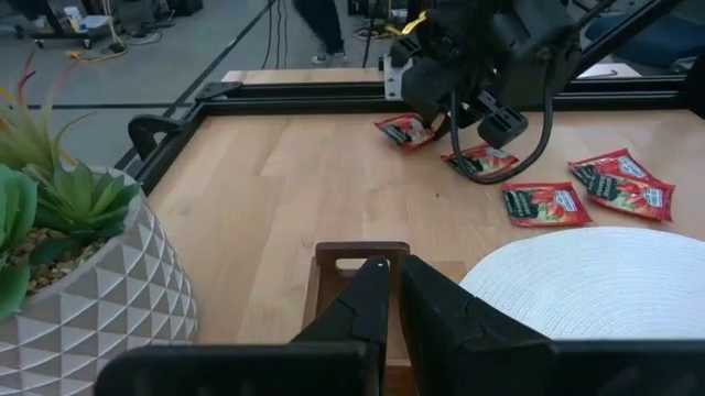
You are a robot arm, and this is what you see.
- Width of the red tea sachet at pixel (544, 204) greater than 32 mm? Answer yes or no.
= Yes
